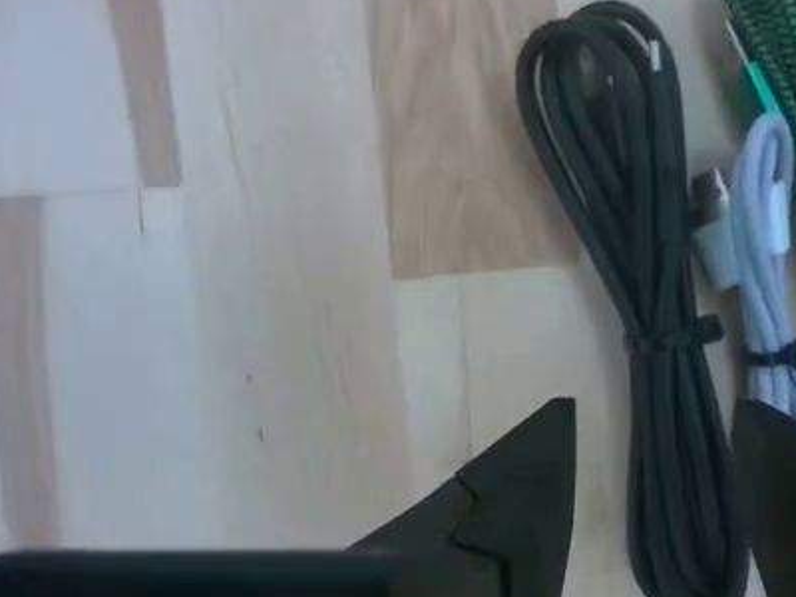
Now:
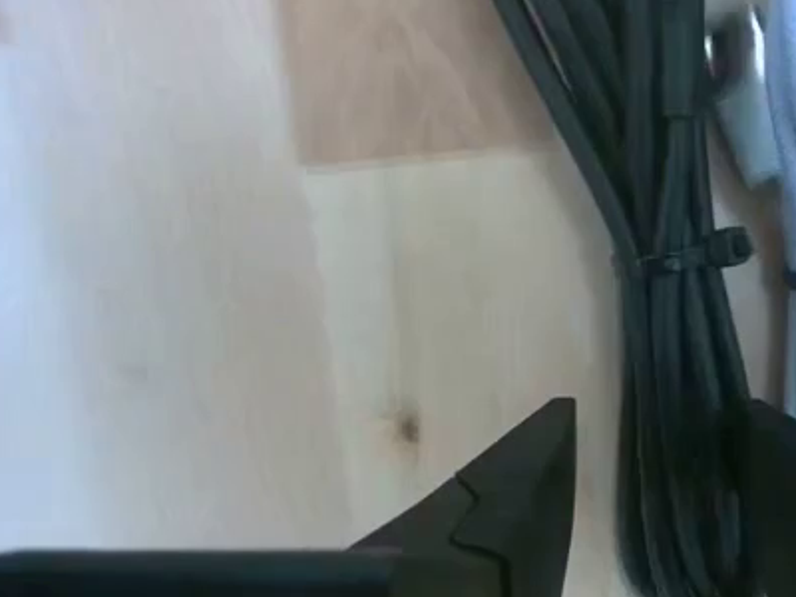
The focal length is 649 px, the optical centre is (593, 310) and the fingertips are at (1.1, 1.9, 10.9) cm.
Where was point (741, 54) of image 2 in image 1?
[711, 201]
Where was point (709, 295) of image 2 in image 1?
[694, 365]
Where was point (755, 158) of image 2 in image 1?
[722, 273]
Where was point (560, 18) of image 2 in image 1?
[588, 177]
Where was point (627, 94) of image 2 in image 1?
[634, 228]
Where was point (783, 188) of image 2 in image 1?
[741, 294]
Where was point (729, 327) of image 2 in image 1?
[710, 389]
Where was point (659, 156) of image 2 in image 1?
[657, 268]
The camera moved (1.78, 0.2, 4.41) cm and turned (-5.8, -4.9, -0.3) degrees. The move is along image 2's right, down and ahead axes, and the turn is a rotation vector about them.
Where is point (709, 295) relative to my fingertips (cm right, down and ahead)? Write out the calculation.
Match in image 1: (694, 365)
Lens distortion: small
Without the rotation = (694, 365) rotated by (5.8, 4.9, 0.3) degrees = (751, 300)
Shift in x = 751 - 709 = 42 px
Pixels from centre = 751 - 593 = 158 px
Depth = (focal length · move right - pixels from centre · move ahead) / shift = (649 · 1.78 - 158 · 4.41) / 42 = (1155.22 - 696.78) / 42 = 458.44 / 42 = 10.9 cm
Right of the camera = (x - centre x) · depth / focal length = (709 - 593) · 10.9 / 649 = 1.9 cm
Down from the camera = (y - centre y) · depth / focal length = (295 - 310) · 10.9 / 649 = -0.3 cm
Offset = (right, down, depth) - fingertips = (1.9, -0.3, 10.9) - (1.1, 1.9, 10.9) = (0.8, -2.2, 0.0) cm
Between the fingers? no
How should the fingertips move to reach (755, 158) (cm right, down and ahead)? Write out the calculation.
Match in image 1: (722, 273)
Lens distortion: small
Without the rotation = (722, 273) rotated by (5.8, 4.9, 0.3) degrees = (783, 206)
Shift in y = 206 - 158 = 48 px
Pixels from centre = 206 - 310 = -104 px
Depth = (focal length · move down - pixels from centre · move ahead) / shift = (649 · 0.2 - (-104) · 4.41) / 48 = (129.8 - (-458.64)) / 48 = 588.44 / 48 = 12.3 cm
Right of the camera = (x - centre x) · depth / focal length = (755 - 593) · 12.3 / 649 = 3.1 cm
Down from the camera = (y - centre y) · depth / focal length = (158 - 310) · 12.3 / 649 = -2.9 cm
Offset = (right, down, depth) - fingertips = (3.1, -2.9, 12.3) - (1.1, 1.9, 10.9) = (2.0, -4.8, 1.4) cm
Between the fingers? no
